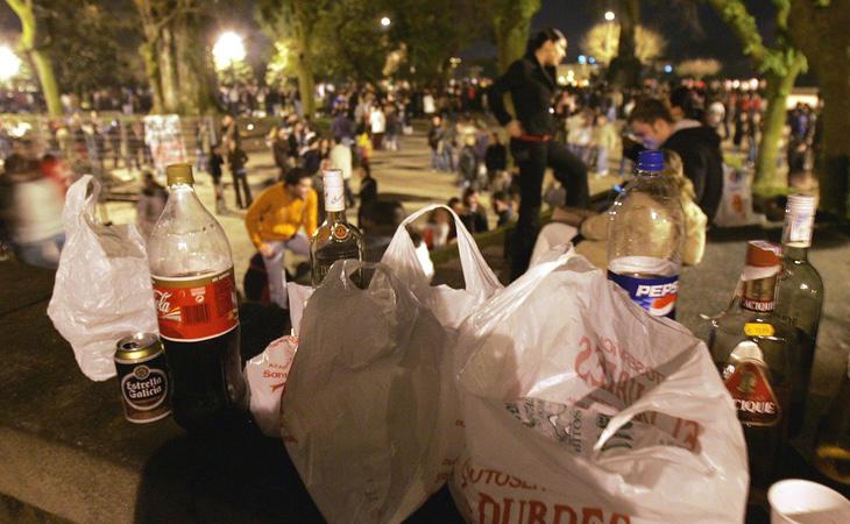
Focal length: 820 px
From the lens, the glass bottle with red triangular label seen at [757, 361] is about 87.0cm away.
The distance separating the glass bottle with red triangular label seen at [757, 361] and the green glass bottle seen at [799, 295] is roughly 27.1cm.
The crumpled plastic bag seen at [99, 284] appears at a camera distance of 113.3cm.
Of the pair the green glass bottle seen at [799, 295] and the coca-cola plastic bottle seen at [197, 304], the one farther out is the green glass bottle.
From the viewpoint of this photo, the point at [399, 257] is 96.2cm away.
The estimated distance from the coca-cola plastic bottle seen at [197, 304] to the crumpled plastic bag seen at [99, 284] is 26.4cm.
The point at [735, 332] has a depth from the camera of 93.7cm.
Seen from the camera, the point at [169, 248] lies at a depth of 105.7cm.
